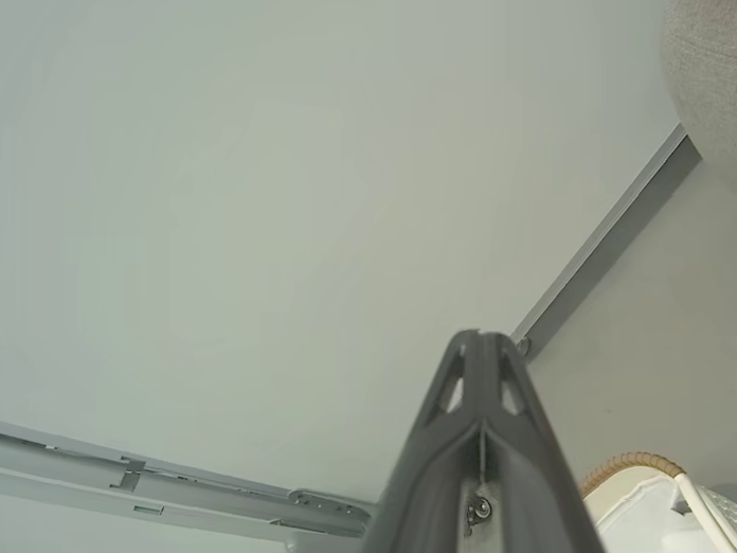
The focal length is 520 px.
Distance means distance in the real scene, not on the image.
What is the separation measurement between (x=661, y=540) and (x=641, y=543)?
0.019 metres

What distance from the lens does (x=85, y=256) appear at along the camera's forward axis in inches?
26.21

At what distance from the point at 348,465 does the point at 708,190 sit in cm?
69.9

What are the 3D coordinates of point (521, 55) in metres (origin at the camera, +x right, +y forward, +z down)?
(0.169, 0.562, -0.245)

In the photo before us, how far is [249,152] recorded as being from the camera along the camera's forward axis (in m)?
0.613

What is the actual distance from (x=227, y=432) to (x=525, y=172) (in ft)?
1.931

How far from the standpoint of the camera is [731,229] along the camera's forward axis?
551 millimetres

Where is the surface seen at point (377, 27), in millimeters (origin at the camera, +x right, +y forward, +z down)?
(11, 550, -257)

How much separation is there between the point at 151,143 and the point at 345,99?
0.690ft

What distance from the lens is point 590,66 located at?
566mm

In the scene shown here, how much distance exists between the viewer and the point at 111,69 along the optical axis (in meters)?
0.563

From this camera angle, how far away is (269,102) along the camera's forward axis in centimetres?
58.6

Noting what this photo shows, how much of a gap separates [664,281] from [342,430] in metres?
0.537

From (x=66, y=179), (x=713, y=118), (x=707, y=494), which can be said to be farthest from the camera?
(x=66, y=179)

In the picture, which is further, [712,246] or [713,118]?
[712,246]

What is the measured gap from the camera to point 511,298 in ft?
2.377

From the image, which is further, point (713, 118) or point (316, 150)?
point (316, 150)

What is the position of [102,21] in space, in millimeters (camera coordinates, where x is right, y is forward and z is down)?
(-247, 541, -239)

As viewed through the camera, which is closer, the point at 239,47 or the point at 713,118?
the point at 713,118

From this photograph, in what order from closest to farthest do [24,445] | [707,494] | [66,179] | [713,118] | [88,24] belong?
[713,118] < [707,494] < [88,24] < [66,179] < [24,445]

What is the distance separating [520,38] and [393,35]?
13.7 cm

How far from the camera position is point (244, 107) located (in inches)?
23.13

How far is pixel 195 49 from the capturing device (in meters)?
0.557
